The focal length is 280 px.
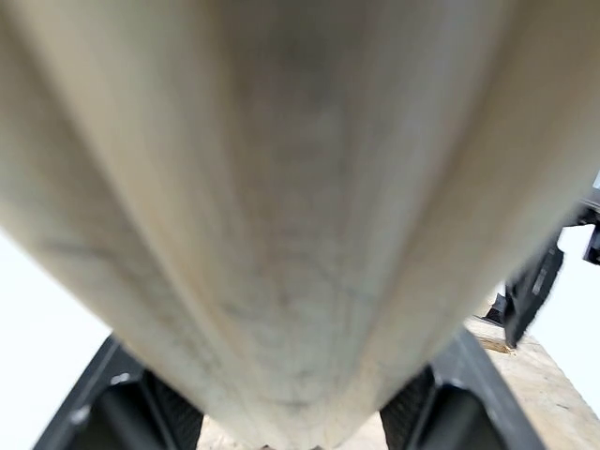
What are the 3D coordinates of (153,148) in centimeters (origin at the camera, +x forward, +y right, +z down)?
(3.7, -1.9, -1.2)

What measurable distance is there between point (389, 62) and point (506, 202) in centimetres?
2.6

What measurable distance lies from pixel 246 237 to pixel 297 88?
0.021m

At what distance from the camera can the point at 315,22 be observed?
3.0 centimetres

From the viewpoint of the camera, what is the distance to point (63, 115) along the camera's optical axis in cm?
3.5

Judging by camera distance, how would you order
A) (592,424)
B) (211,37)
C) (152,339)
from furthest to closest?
(592,424)
(152,339)
(211,37)

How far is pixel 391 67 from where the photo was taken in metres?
0.033

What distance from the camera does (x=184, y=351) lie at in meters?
0.055

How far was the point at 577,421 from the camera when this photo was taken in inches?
6.42

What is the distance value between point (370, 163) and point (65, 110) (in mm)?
39

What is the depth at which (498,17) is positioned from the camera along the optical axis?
3.1 centimetres

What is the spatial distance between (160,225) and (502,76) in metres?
0.049

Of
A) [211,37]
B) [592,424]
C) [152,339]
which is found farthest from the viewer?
[592,424]

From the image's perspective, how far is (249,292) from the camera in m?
0.047

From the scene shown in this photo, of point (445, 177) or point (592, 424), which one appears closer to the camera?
point (445, 177)

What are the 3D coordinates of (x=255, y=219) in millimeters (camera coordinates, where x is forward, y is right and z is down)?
(40, -6, -3)

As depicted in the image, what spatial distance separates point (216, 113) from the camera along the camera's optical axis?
1.36 inches

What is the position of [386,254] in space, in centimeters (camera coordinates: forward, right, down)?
(4.4, 1.3, 0.2)

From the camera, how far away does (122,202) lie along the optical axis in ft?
0.132

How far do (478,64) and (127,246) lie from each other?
0.174ft

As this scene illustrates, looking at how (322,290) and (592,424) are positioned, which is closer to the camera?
(322,290)

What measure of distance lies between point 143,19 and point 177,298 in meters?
0.039
